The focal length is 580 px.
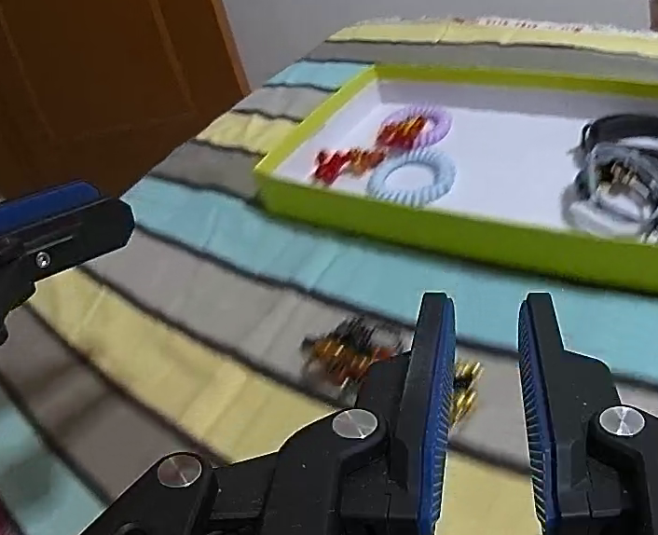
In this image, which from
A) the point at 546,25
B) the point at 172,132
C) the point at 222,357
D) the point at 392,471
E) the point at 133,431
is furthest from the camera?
the point at 172,132

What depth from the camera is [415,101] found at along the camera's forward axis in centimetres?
43.0

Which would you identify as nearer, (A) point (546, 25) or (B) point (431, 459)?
(B) point (431, 459)

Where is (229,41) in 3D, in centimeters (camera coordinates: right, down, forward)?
(-22.7, -45.9, 113.6)

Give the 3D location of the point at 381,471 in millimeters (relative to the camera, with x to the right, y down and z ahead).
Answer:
(6, 29, 79)

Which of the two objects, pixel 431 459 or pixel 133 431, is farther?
pixel 133 431

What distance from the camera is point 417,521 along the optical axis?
0.231ft

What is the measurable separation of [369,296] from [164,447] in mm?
133

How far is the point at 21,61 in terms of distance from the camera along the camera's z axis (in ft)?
4.321

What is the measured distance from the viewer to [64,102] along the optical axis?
4.508ft

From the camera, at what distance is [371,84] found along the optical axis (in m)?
0.438

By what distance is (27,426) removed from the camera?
0.298 meters

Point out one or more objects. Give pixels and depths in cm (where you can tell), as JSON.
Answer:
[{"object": "black band", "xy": [636, 130]}, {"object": "blue coil tie", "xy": [414, 175]}, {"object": "green-rimmed tray", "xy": [486, 228], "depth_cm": 27.2}]

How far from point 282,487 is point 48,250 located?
5.54 inches

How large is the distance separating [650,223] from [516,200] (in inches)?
3.15

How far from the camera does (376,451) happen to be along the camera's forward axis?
8.0cm

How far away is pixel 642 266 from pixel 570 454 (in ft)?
0.637

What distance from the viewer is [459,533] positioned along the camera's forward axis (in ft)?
0.649
